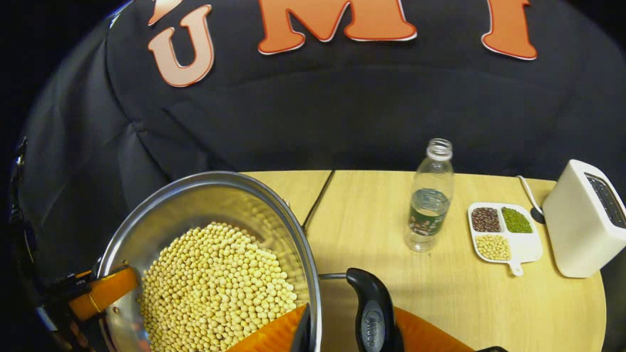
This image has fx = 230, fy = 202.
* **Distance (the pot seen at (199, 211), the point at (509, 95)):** 0.57 metres
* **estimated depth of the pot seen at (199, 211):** 0.21 metres
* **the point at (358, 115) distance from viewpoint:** 0.46 metres
